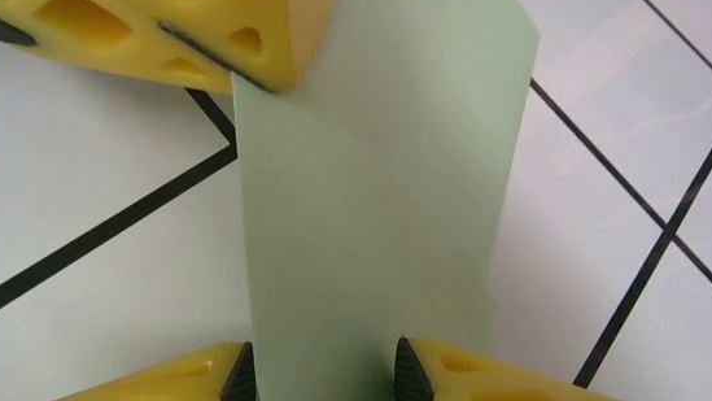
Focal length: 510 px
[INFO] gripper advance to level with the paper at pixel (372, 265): 0.018 meters.
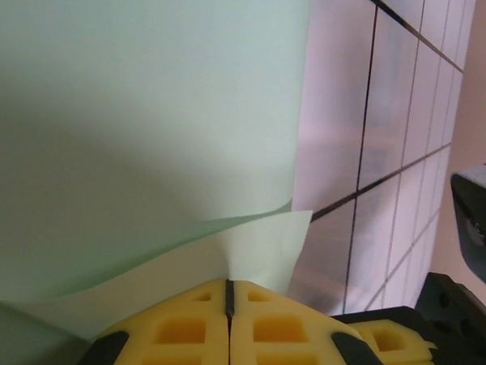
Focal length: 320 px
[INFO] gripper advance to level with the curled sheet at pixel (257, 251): 0.017 meters.
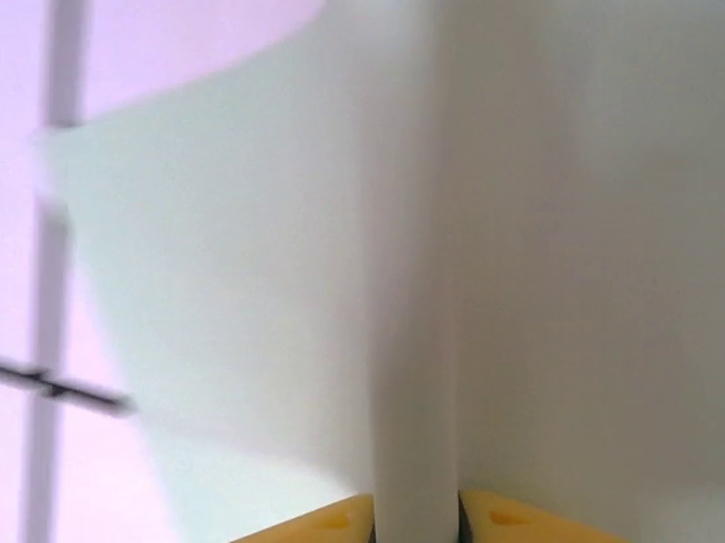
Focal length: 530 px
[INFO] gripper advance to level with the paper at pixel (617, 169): 0.027 meters.
